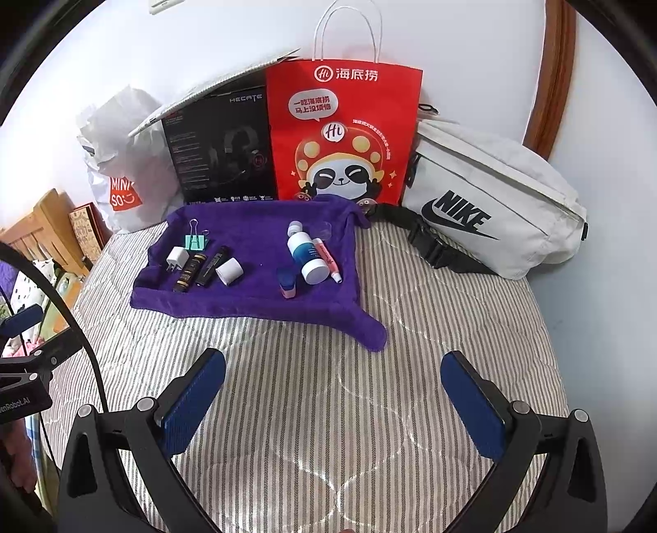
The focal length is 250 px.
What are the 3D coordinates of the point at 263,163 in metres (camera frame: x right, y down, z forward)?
(-0.125, -0.204, 0.401)

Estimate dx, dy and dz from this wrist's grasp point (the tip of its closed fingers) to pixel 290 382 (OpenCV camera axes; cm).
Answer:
(-5.1, 8.2, 13.9)

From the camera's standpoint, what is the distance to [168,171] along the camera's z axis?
393mm

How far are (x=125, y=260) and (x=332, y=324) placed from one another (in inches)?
17.20

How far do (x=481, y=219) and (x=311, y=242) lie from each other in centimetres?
26.4

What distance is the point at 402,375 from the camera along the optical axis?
27.2 centimetres

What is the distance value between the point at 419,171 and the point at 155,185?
494mm

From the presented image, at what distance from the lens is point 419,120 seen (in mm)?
328

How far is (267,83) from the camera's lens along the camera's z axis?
0.276m

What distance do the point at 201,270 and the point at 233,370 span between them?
0.553 feet

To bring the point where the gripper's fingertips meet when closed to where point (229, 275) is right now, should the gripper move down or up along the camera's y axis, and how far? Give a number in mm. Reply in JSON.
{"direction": "up", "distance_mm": 41}

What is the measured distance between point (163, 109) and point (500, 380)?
64.5 centimetres

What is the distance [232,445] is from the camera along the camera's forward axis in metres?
0.215

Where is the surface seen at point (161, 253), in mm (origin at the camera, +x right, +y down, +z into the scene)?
(-289, -42, 352)

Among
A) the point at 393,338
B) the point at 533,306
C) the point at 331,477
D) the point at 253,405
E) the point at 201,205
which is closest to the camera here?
the point at 331,477

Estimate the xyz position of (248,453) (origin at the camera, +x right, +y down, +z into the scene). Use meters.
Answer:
(-0.091, 0.186, 0.211)

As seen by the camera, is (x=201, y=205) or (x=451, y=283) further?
(x=201, y=205)

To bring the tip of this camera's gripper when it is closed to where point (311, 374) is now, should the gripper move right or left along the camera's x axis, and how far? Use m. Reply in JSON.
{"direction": "left", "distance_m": 0.027}

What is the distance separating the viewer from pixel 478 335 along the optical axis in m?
0.305

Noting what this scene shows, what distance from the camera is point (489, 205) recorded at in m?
0.316

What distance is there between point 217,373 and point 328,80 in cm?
37.6

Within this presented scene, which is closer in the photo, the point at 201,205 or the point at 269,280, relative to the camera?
the point at 269,280

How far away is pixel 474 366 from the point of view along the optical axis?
276mm

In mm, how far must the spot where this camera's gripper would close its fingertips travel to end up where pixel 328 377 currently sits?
163

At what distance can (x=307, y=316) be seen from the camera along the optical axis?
0.991 feet

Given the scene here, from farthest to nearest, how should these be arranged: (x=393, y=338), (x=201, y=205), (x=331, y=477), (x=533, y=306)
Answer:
1. (x=201, y=205)
2. (x=533, y=306)
3. (x=393, y=338)
4. (x=331, y=477)

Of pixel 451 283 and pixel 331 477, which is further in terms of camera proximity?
pixel 451 283
